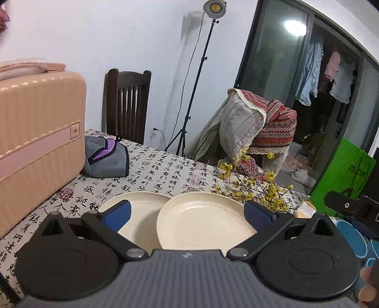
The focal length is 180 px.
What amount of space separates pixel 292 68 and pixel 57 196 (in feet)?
7.31

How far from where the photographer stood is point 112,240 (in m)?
0.07

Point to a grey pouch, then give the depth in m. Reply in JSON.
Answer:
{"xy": [107, 158], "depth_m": 0.445}

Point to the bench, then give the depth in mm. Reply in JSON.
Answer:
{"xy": [151, 173], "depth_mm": 479}

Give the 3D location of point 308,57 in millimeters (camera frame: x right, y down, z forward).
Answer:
(1798, -1502, 1851)

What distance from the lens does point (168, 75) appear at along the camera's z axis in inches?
56.61

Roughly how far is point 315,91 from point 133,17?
8.414 ft

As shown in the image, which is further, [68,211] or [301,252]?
[68,211]

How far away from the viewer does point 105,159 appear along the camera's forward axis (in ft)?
1.45

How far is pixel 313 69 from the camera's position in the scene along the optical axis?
1846 millimetres

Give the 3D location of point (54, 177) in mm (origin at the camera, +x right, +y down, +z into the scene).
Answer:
(-265, 39, 278)

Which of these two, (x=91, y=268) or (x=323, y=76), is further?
(x=323, y=76)

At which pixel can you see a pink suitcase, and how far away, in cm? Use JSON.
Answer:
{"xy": [40, 135], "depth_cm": 21.7}

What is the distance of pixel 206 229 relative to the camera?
311 mm

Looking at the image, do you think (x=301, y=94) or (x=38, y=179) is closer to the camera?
(x=38, y=179)

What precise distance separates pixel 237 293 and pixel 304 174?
327.8 cm

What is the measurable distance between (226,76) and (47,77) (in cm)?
169.0

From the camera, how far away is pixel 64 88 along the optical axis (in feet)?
0.78

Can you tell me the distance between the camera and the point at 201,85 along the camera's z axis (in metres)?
1.60

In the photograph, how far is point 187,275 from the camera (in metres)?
0.05
